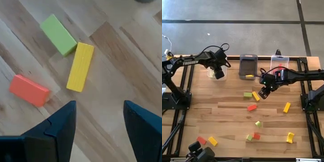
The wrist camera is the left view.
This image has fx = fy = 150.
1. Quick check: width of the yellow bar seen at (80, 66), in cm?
about 2.6 centimeters
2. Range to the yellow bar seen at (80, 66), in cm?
about 22.3 centimeters
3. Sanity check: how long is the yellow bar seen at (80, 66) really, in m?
about 0.073 meters
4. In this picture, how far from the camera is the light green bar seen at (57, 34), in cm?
about 22.4 centimeters
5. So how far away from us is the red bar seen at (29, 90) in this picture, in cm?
about 23.4 centimeters
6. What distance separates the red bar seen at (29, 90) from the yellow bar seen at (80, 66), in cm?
about 9.1 centimeters
